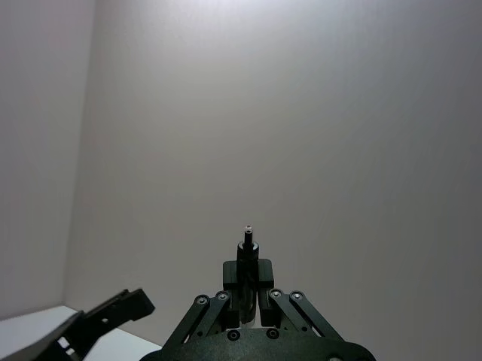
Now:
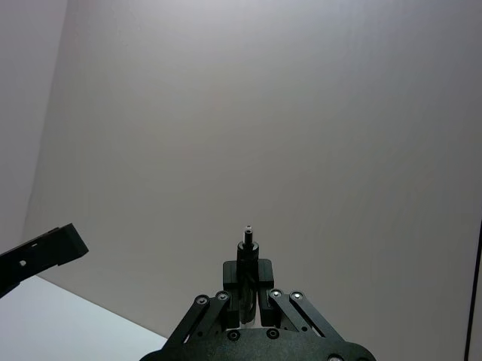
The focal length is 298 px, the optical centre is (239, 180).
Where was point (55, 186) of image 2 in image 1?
[91, 229]
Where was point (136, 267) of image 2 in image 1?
[173, 299]
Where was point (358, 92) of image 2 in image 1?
[360, 122]
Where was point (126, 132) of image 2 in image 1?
[152, 175]
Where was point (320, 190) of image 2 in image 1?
[336, 215]
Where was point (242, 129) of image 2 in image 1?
[257, 164]
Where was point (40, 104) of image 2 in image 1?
[72, 157]
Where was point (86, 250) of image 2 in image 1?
[153, 307]
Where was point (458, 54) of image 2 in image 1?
[448, 82]
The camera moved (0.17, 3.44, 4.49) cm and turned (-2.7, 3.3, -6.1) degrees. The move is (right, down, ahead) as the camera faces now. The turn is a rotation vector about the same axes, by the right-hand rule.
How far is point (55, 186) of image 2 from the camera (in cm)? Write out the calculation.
In image 1: (91, 229)
Lens distortion: small
With the camera's turn undone = (91, 229) rotated by (2.7, -3.3, 6.1) degrees = (66, 199)
Disparity in y = 199 − 186 = 13 px
Pixels from centre = 199 − 180 = 19 px
Depth = (focal length × move down − pixels from centre × move ahead) ÷ disparity = (298 × 3.44 − 19 × 4.49) ÷ 13 = (1025.12 − 85.31) ÷ 13 = 939.81 ÷ 13 = 72.3 cm
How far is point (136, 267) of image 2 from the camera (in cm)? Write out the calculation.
In image 1: (173, 299)
Lens distortion: small
With the camera's turn undone = (173, 299) rotated by (2.7, -3.3, 6.1) degrees = (144, 276)
Disparity in y = 276 − 267 = 9 px, too small to triangulate
Estimated depth ≈ 60.8 cm
